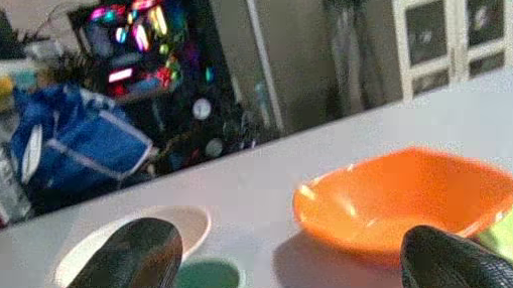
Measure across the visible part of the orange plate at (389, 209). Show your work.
True span ≈ 17.9 cm
Edges: (313, 235), (504, 172)
Span in pixels = sqrt((504 - 313)^2 + (235 - 172)^2) = 201 px
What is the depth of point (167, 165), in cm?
99.8
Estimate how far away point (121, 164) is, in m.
0.881
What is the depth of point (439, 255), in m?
0.084
